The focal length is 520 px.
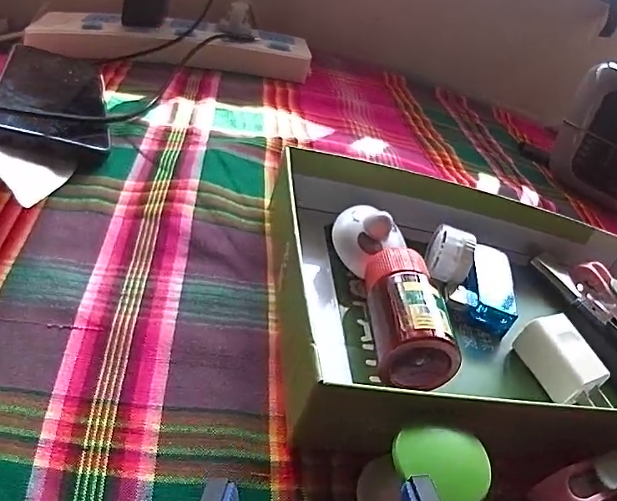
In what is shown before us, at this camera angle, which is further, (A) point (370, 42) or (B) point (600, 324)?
(A) point (370, 42)

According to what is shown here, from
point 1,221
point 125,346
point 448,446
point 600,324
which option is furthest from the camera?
point 600,324

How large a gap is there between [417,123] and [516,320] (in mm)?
250

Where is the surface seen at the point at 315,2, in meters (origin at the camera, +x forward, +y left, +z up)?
(0.521, -0.006, 0.275)

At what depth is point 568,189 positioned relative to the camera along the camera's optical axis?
0.449 m

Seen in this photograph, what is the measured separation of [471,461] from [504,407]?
0.081 feet

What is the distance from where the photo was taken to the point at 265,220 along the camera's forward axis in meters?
0.260

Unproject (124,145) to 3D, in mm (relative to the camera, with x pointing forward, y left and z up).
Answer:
(289, 107, 66)

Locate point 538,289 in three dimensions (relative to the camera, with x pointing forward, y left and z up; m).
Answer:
(0.281, -0.135, -0.018)

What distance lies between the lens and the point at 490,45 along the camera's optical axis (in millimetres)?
549

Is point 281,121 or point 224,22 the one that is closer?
point 281,121

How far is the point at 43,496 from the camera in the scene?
0.125 m

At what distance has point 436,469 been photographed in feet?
0.436

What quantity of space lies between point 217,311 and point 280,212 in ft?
0.188

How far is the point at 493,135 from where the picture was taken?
1.646ft

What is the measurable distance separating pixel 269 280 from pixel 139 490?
0.111 metres

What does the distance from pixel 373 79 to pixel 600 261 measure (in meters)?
0.308

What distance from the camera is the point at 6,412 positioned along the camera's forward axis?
142mm

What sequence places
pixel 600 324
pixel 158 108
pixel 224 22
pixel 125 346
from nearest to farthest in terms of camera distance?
1. pixel 125 346
2. pixel 600 324
3. pixel 158 108
4. pixel 224 22

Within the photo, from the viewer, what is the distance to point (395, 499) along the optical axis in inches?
5.67

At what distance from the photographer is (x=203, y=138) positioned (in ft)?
1.035

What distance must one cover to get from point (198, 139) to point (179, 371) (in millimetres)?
181

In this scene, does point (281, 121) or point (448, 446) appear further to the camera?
point (281, 121)
